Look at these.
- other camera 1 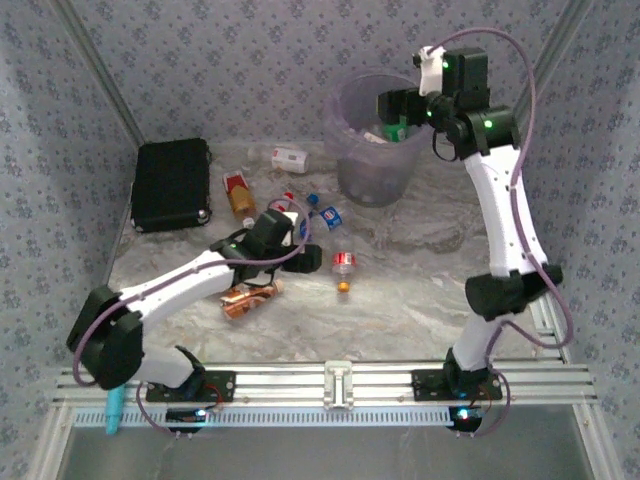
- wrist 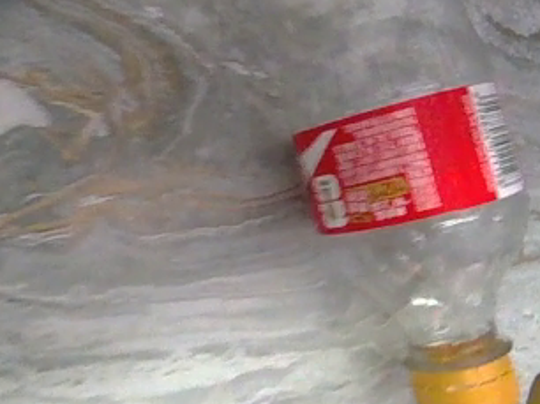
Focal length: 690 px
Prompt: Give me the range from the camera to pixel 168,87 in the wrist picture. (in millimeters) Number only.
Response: 219

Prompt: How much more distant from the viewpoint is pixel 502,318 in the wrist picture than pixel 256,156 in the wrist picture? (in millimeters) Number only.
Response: 38

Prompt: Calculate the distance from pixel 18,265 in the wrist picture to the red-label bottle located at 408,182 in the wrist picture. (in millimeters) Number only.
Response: 111

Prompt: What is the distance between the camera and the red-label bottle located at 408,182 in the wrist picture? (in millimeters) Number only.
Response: 188

